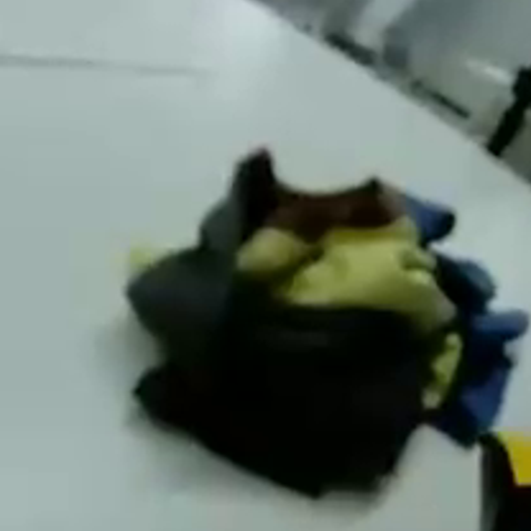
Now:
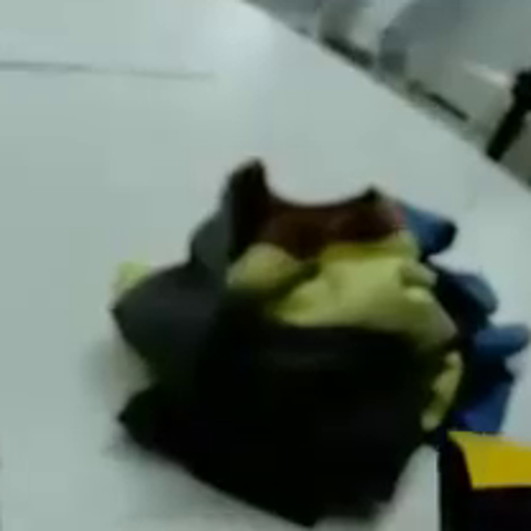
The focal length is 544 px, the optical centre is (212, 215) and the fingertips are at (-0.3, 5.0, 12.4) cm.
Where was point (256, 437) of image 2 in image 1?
[266, 412]
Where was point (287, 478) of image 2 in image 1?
[294, 452]
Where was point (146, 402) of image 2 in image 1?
[160, 378]
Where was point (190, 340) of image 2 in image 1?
[201, 320]
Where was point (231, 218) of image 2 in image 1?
[239, 204]
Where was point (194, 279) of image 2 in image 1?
[204, 263]
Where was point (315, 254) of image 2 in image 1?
[320, 238]
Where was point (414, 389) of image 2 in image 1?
[415, 368]
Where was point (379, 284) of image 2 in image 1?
[381, 267]
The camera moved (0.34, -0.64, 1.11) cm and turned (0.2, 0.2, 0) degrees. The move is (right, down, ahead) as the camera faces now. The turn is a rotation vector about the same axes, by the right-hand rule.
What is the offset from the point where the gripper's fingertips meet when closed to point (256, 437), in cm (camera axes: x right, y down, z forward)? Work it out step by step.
Same point in image 1: (266, 412)
Lens distortion: too large to triangulate
Depth by eye: about 20.8 cm
Right of the camera: about 1.8 cm
Down from the camera: about 9.1 cm
Offset = (right, down, depth) - fingertips = (1.8, 9.1, 20.8) - (-0.3, 5.0, 12.4) = (2.1, 4.1, 8.4) cm
Is that point where the fingertips would close? no
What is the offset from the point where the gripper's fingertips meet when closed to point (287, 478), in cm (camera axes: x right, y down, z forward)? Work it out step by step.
Same point in image 1: (294, 452)
Lens distortion: too large to triangulate
Depth by eye: about 20.7 cm
Right of the camera: about 3.1 cm
Down from the camera: about 11.0 cm
Offset = (right, down, depth) - fingertips = (3.1, 11.0, 20.7) - (-0.3, 5.0, 12.4) = (3.4, 6.0, 8.3) cm
Is that point where the fingertips would close? no
